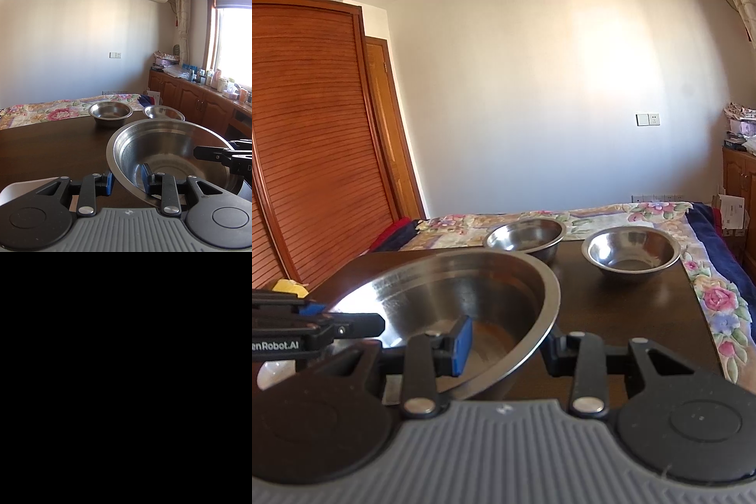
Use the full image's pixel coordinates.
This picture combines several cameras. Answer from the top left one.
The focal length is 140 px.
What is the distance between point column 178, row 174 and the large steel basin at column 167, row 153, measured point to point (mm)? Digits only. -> 39
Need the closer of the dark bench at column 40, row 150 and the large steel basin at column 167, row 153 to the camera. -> large steel basin
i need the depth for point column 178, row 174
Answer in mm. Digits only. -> 190
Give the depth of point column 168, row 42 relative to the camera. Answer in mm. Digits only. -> 2080
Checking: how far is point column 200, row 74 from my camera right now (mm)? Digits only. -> 1607
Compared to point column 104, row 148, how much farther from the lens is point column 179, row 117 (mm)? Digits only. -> 108
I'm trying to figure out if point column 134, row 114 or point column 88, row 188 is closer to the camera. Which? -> point column 88, row 188
